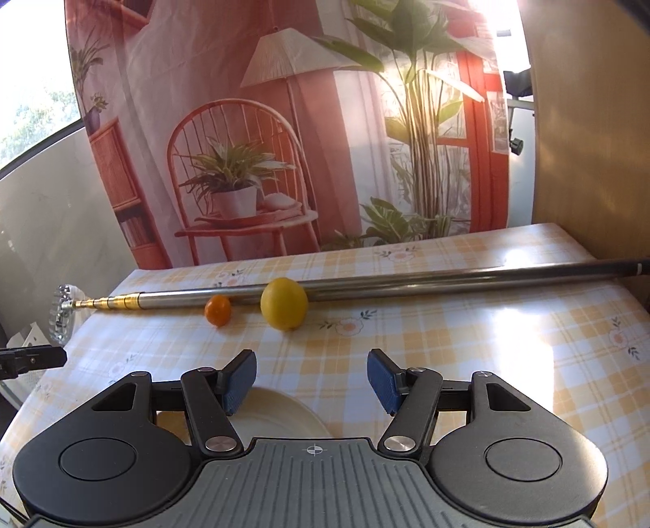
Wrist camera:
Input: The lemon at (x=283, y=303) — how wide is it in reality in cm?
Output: 5.3
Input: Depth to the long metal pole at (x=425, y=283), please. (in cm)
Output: 34.2
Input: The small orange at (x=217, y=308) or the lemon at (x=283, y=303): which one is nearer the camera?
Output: lemon
